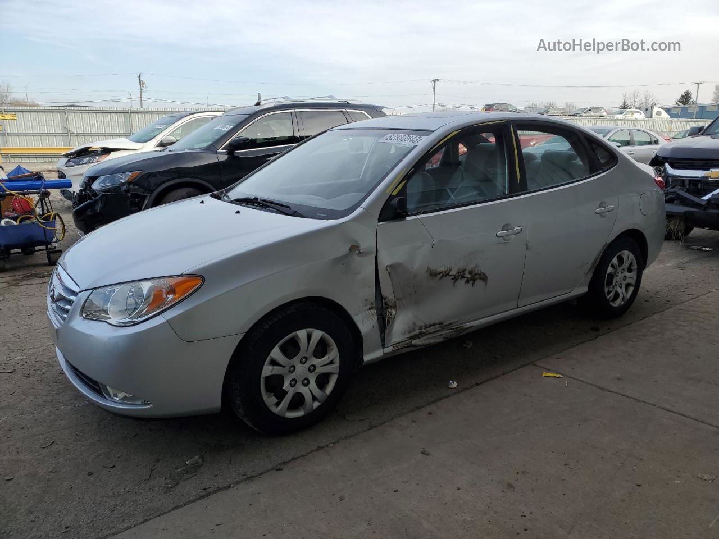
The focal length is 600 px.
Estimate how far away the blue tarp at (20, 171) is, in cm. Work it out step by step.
Edge pixels: (7, 177), (33, 171)
Real size ≈ 32.5 cm
Size in pixels = √((33 - 7)² + (177 - 171)²) = 27 px
Distance = focal length × real size / size in pixels = 600 × 32.5 / 27 = 722.2 cm
